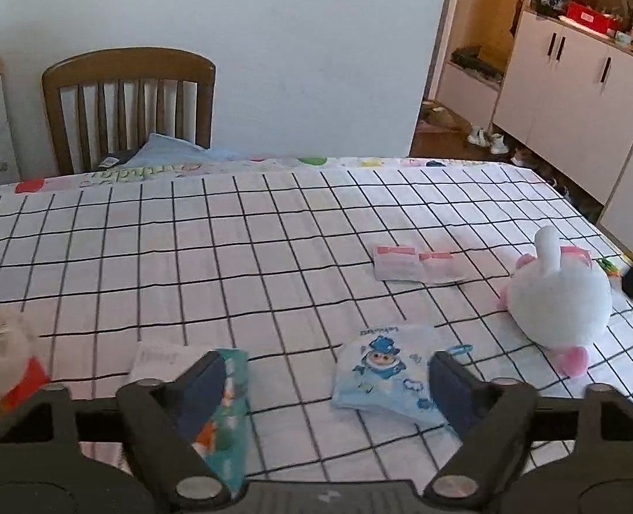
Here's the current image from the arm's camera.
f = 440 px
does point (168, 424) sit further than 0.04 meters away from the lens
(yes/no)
Yes.
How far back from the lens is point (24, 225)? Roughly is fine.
Approximately 41 centimeters.
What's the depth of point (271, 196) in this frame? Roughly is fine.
Depth: 51 centimeters.
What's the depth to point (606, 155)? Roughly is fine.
Roughly 183 centimeters.
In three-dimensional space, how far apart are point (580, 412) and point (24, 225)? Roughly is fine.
The distance is about 51 centimeters.
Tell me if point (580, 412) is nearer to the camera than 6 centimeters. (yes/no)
No.
